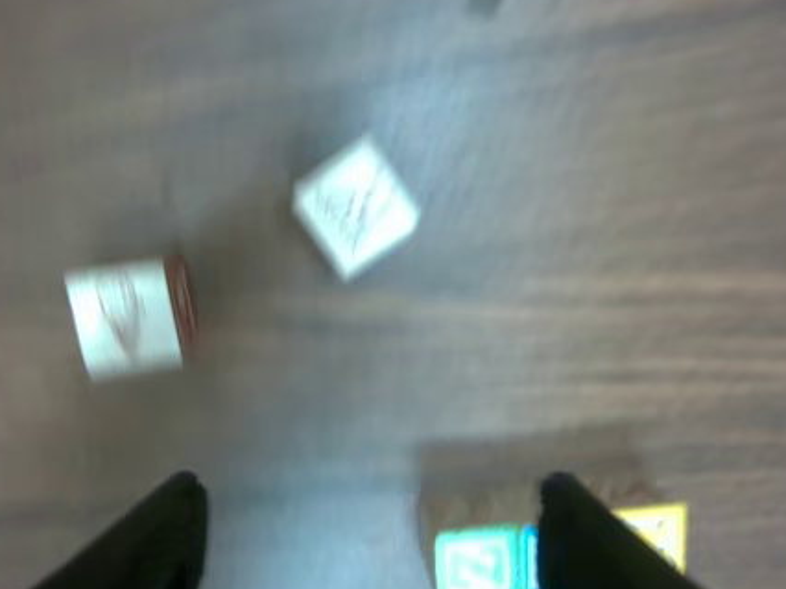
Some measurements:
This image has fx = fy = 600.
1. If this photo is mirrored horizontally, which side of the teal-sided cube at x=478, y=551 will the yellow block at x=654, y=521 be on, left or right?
left
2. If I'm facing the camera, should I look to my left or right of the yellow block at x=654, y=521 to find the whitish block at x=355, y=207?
right
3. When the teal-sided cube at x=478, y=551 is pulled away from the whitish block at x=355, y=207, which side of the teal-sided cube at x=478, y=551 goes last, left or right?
left
